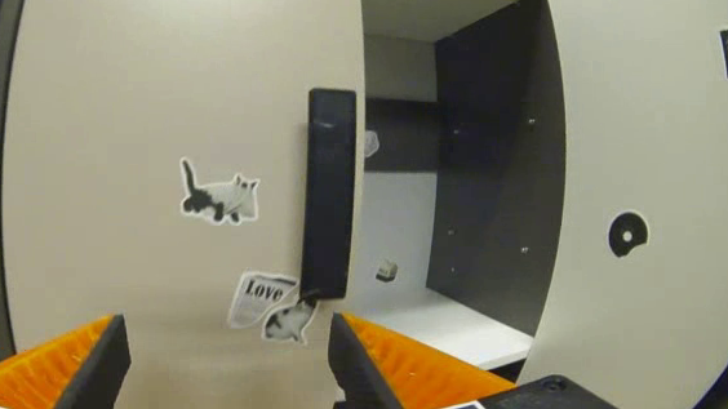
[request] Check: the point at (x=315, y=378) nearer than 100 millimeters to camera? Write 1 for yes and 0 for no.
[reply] 0
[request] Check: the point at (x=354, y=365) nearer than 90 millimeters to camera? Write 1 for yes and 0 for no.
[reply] 0
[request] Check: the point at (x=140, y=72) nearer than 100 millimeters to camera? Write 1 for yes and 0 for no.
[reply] 0
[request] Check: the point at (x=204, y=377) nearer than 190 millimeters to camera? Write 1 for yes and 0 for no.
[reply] 0
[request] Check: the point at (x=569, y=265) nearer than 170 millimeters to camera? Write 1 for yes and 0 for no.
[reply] 0
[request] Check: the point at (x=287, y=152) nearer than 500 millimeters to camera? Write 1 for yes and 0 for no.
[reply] 1
